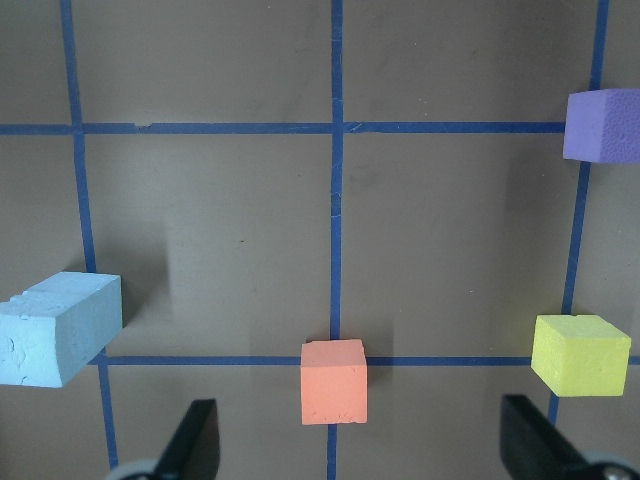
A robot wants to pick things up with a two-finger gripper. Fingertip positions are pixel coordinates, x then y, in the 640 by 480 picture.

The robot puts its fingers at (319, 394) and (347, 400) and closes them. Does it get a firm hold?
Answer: No

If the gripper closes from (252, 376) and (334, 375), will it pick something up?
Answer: No

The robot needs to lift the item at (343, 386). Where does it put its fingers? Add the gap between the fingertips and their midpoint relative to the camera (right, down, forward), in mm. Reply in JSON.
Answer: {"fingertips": [[293, 380], [375, 378]], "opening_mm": 81, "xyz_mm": [12, 137, 458]}

